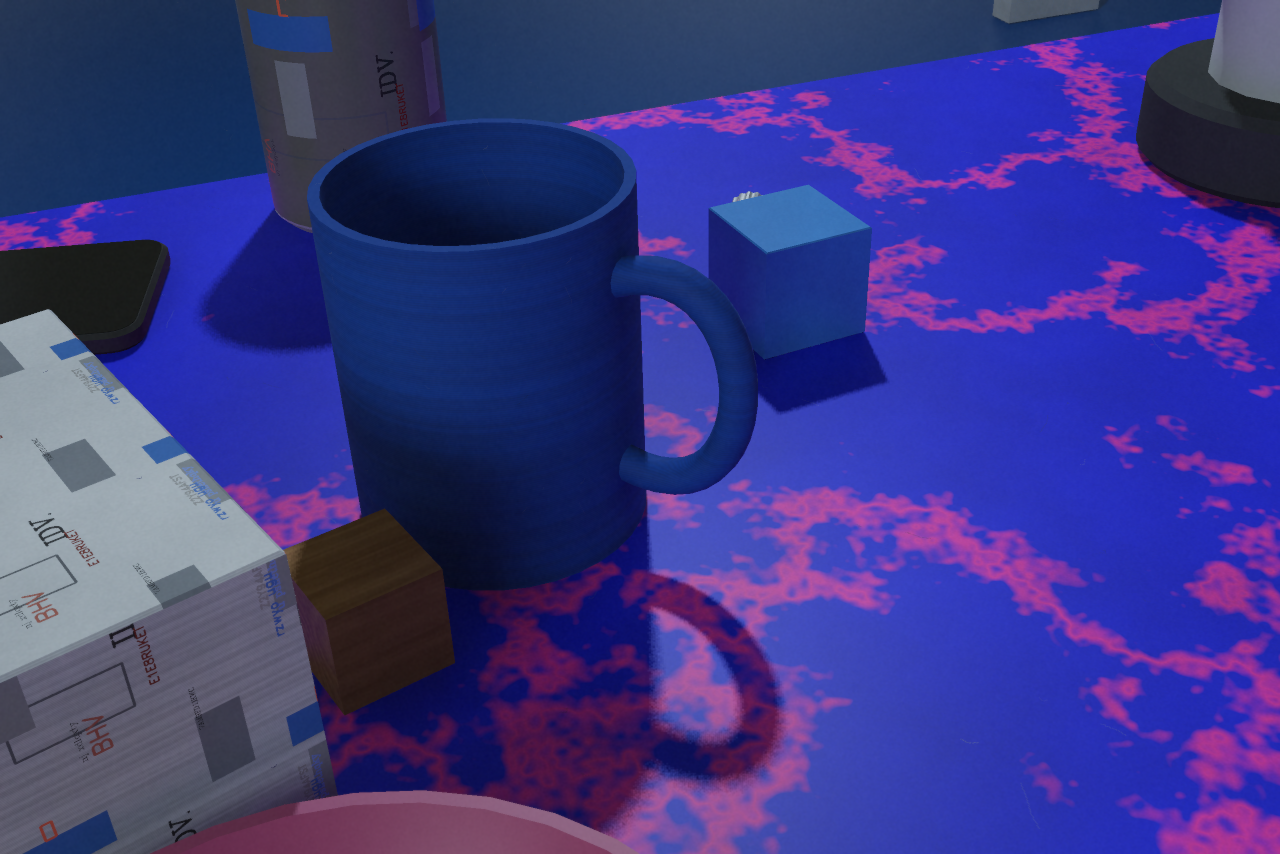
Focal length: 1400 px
**Question:** Compute the depth of the mug @ (x=508, y=344) in camera coordinates. Roughly is fine.
**Answer:** Relative to the camera, the mug @ (x=508, y=344) sits at a depth of 33 cm.

**Question:** How far is the block @ (x=370, y=609) from where the picture was taken? Roughly is fine.
**Answer:** Relative to the camera, the block @ (x=370, y=609) sits at a depth of 32 cm.

**Question:** Estimate the distance that separates the mug @ (x=508, y=344) and the block @ (x=370, y=609). Roughly is fine.
**Answer:** As the crow flies, the mug @ (x=508, y=344) to the block @ (x=370, y=609) is 7 cm.

**Question:** Please report the distance between the lens and the spot at pixel (x=729, y=55). Roughly is fine.
**Answer:** Measured from the camera, the spot at pixel (x=729, y=55) is 309 cm away.

